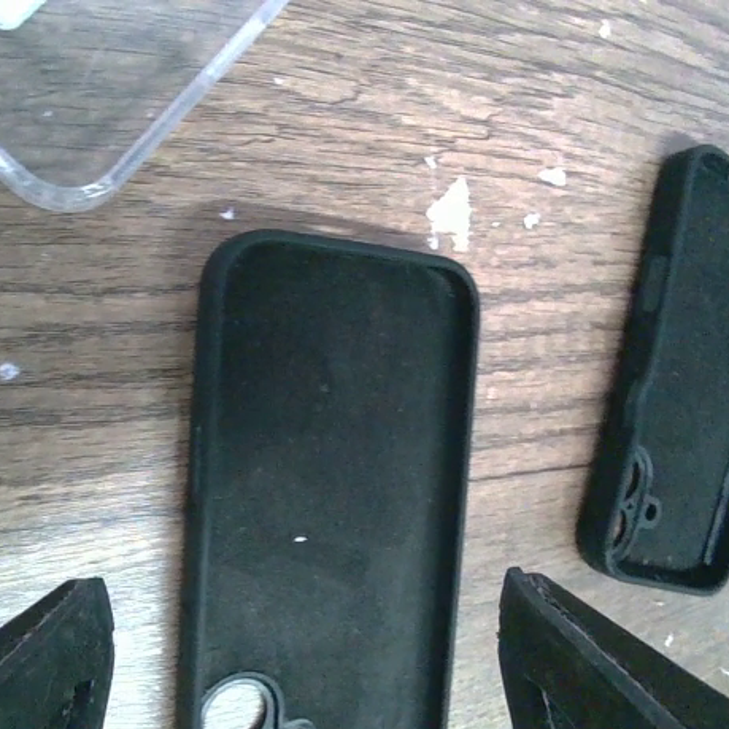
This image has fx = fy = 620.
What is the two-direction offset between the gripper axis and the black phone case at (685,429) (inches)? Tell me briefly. Shift 5.4 inches to the right and 1.4 inches down.
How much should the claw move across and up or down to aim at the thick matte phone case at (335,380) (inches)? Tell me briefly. Shift 0.3 inches to the right and 0.2 inches up.
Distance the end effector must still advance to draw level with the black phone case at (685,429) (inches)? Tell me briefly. About 4.9 inches.
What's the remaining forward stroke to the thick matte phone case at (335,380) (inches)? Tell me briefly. 2.9 inches ahead.
